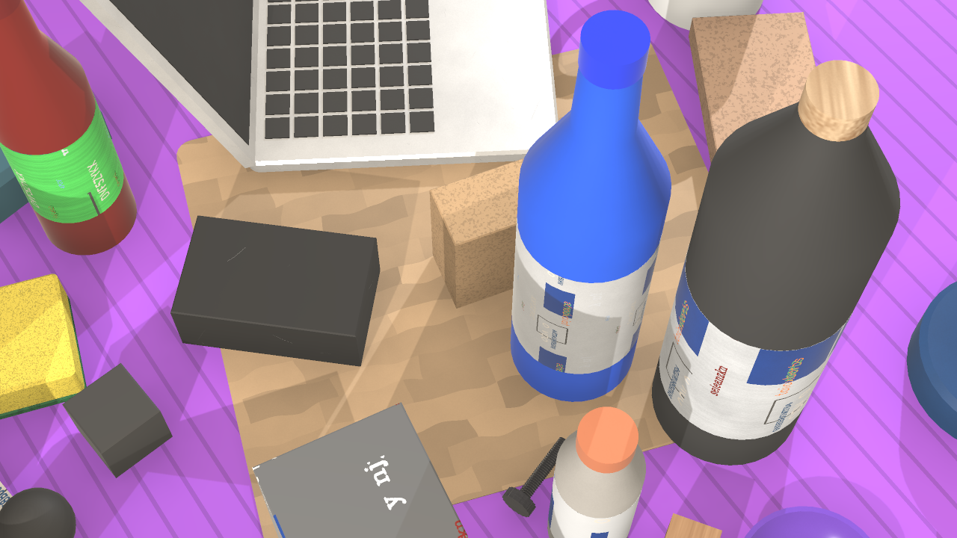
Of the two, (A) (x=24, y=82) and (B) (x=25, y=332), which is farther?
(B) (x=25, y=332)

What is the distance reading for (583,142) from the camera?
65.6 cm

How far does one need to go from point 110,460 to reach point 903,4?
0.620 m

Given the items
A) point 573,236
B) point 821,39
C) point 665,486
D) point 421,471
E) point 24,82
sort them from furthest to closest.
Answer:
point 821,39 → point 665,486 → point 24,82 → point 573,236 → point 421,471

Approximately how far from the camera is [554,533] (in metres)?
0.792

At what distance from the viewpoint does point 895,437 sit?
2.769ft

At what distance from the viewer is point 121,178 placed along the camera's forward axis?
0.877 metres

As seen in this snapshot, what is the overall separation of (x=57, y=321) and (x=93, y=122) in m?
0.122

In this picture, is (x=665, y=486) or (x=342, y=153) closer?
(x=665, y=486)

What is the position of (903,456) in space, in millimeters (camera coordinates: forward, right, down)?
(838, 250, 111)

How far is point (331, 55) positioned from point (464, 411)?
27.1 cm

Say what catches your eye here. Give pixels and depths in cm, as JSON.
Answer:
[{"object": "box", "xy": [277, 291], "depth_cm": 84.1}]

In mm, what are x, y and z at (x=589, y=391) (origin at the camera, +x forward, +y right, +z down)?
(842, 66, 72)

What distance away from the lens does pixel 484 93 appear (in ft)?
3.111

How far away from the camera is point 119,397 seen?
2.661ft

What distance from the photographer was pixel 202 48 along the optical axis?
2.897ft

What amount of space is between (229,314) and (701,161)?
32.6 cm

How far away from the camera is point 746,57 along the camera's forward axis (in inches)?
37.47
